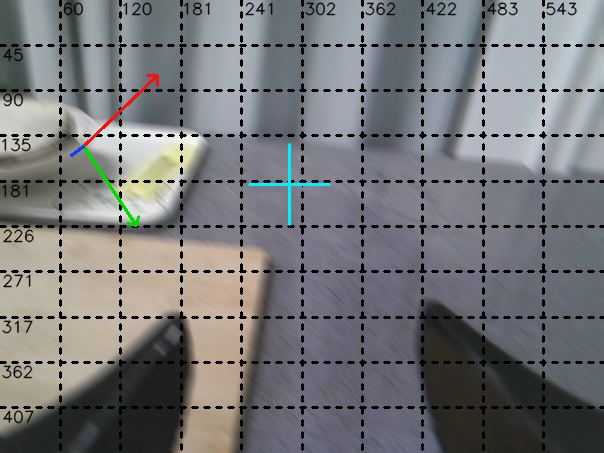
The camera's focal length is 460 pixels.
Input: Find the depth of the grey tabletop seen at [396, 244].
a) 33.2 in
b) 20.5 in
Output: b)
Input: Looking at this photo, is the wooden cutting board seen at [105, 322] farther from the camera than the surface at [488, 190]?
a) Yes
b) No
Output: b)
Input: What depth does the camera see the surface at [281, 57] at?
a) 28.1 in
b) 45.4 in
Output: a)
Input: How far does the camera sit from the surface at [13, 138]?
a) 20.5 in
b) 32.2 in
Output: a)
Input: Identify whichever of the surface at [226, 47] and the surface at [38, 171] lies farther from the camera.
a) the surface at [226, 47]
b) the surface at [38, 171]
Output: a)
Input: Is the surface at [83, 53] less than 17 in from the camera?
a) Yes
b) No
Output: b)
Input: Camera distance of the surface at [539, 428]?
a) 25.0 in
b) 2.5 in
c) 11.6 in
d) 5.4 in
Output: b)
